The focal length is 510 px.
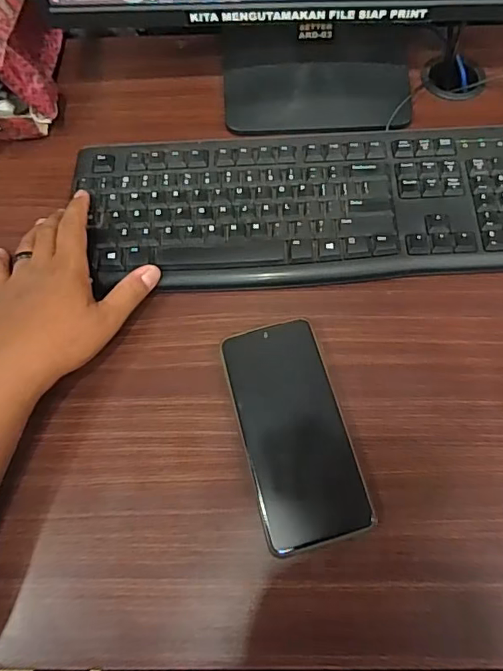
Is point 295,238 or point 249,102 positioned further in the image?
point 249,102

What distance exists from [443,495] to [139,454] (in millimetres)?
225

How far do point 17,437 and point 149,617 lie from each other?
152 millimetres

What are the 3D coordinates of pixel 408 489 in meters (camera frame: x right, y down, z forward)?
(0.113, 0.110, 0.364)

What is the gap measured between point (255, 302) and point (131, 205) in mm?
143

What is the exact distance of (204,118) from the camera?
52.0cm

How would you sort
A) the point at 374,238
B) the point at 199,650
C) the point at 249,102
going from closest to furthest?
the point at 199,650 → the point at 374,238 → the point at 249,102

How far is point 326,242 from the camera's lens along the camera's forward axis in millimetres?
425

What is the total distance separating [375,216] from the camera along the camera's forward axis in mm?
430

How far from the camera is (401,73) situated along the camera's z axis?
19.53 inches

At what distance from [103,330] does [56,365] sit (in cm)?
4.4

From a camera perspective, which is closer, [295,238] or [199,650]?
[199,650]

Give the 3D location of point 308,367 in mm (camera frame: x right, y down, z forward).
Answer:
(44, 24, 390)

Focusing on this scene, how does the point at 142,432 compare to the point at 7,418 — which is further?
the point at 142,432

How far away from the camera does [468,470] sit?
36.4cm

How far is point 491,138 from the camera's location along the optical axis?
45.2 cm

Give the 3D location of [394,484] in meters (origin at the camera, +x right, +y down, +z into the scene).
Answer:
(0.104, 0.107, 0.366)

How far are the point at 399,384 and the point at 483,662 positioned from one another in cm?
18.6

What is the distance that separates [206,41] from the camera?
1.829 feet

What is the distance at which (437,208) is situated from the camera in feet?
1.407

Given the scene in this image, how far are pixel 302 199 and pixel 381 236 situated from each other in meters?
0.077

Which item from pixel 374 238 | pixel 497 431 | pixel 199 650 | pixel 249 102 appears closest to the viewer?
pixel 199 650

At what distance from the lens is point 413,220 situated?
1.395 ft
